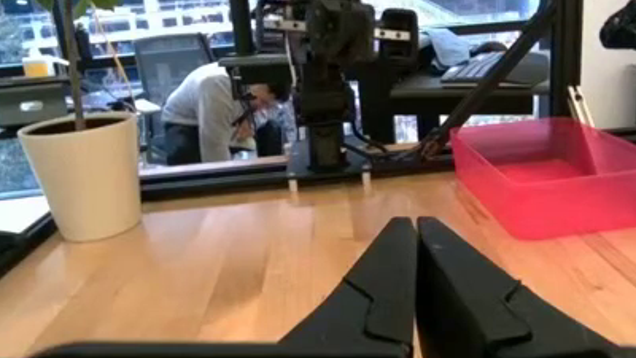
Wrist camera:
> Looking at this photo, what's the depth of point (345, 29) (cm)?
Estimated at 53cm.
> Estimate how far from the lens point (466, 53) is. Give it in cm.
Maybe 122cm.
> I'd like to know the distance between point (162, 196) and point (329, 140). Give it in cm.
About 25cm apart.
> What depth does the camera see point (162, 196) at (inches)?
It's 30in away.
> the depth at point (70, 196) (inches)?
Roughly 25in.
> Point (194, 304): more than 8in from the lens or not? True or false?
True.
